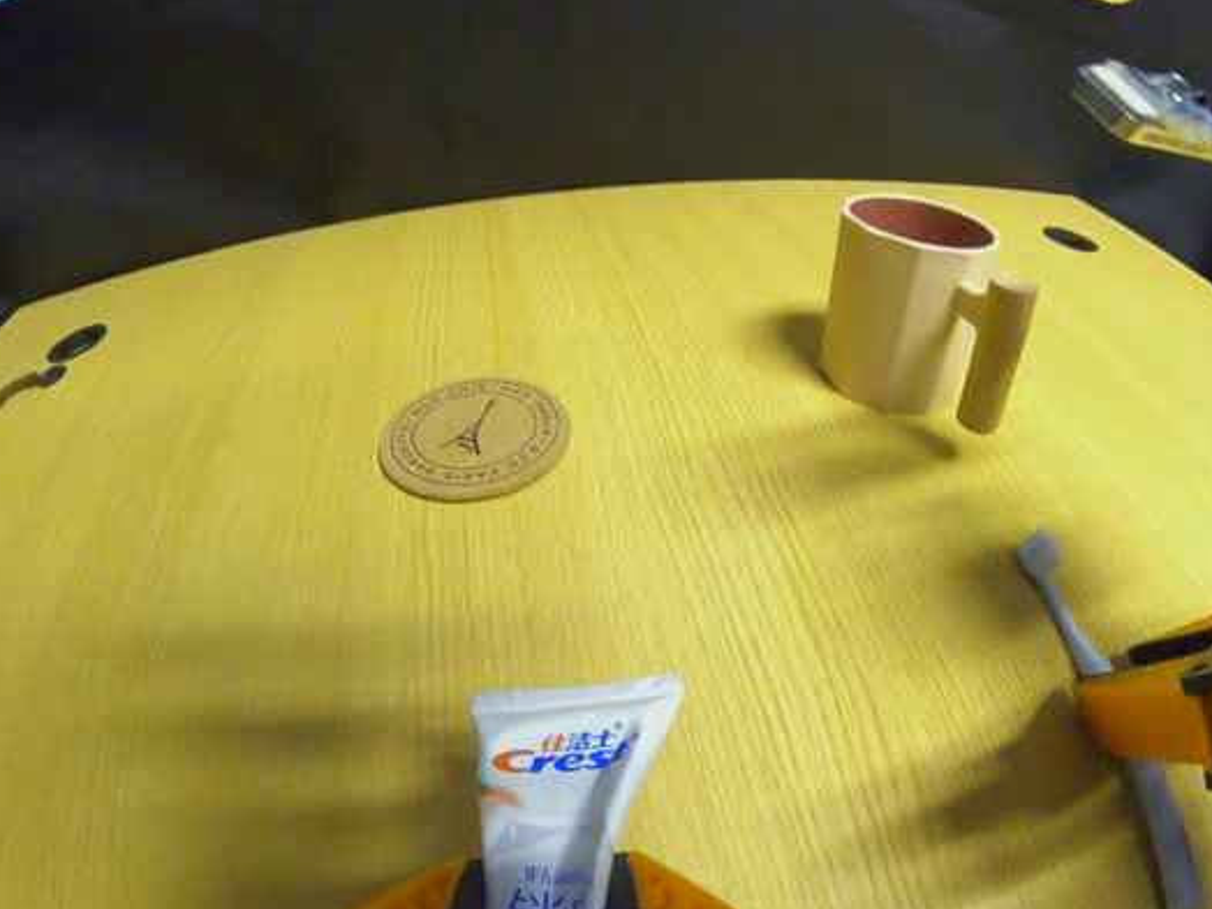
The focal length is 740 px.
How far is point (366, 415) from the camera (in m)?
0.367
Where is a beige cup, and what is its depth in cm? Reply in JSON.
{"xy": [919, 290], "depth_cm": 27.7}
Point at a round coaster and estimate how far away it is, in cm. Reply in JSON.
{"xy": [477, 433], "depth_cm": 34.8}
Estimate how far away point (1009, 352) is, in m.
0.253
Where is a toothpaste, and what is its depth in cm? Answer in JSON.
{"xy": [570, 741], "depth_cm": 15.3}
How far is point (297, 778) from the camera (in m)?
0.228
